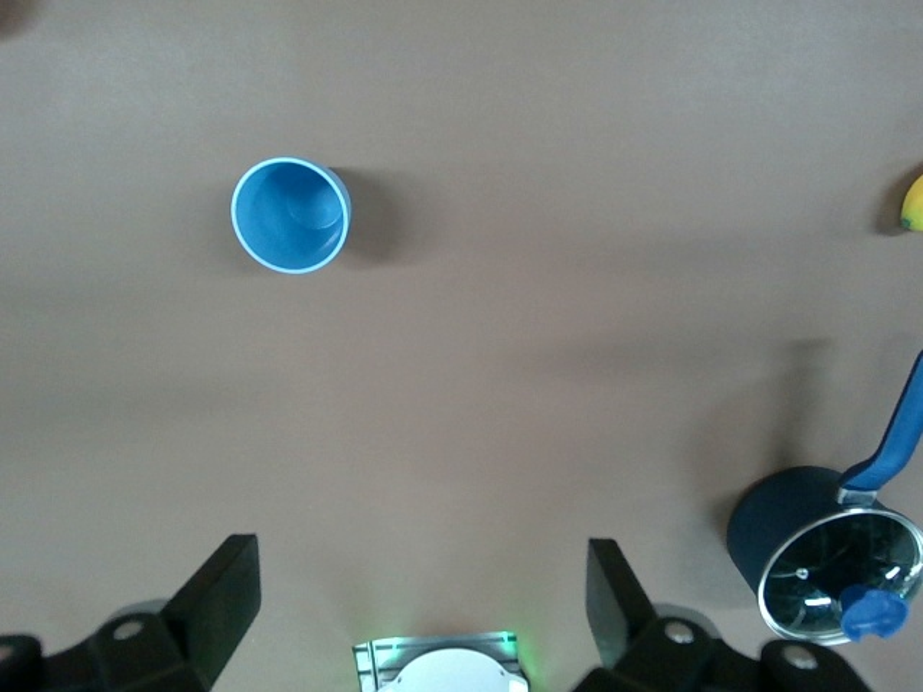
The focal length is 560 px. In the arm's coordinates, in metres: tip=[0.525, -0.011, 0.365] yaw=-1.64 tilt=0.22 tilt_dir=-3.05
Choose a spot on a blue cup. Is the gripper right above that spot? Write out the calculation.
Blue cup: at (290, 202)
Where the gripper would land: (434, 281)
Error right in the picture ≈ -0.120 m
Error up in the picture ≈ 0.073 m
Picture right, in the arm's axes = (cos(yaw), sin(yaw)) = (cos(-1.64), sin(-1.64)) = (-0.069, -0.998)
Picture up, in the arm's axes = (-sin(yaw), cos(yaw)) = (0.998, -0.069)
Move = error right · picture right + error up · picture up = -0.120 · (-0.069, -0.998) + 0.073 · (0.998, -0.069) = (0.081, 0.115) m
New position = tip + move = (0.525, -0.011) + (0.081, 0.115) = (0.606, 0.104) m
Length of the move = √(0.081² + 0.115²) = 0.141 m
Lined up (within 0.02 m)? 0.141 ≥ 0.02, so no
